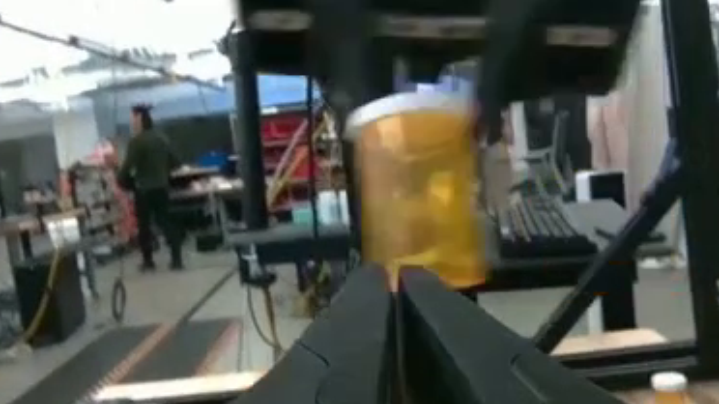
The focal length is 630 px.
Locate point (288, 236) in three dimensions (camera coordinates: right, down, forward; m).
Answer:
(-0.134, 0.064, 1.173)

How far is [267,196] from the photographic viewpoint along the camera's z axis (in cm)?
126.9

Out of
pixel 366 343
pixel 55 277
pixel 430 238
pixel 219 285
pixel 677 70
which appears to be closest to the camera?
pixel 366 343

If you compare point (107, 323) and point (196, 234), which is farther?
point (196, 234)

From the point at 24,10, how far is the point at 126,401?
4.781 metres

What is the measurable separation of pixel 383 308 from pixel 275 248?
3.689ft

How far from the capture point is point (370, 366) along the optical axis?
69 mm

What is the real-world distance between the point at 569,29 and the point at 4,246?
4879 mm

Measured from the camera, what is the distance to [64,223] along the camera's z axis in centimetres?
461.8

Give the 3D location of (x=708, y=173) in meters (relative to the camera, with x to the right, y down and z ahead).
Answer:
(0.357, -0.030, 0.653)

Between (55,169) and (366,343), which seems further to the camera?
(55,169)

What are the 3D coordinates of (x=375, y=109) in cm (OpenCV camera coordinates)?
(0.6, -3.5, 23.5)

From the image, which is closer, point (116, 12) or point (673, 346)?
point (673, 346)

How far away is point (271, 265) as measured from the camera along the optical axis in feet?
4.032

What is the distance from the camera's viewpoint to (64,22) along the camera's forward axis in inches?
187.89

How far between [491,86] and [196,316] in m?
4.076

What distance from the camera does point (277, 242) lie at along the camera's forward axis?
118.5 cm

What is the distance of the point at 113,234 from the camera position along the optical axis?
16.282ft

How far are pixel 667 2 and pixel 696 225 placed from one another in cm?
23.1

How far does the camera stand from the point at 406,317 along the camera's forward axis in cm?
9.0

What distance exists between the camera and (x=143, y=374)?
3.192 metres

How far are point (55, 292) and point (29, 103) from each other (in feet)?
5.465

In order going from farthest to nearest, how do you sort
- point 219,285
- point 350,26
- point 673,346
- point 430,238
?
point 219,285 → point 673,346 → point 350,26 → point 430,238
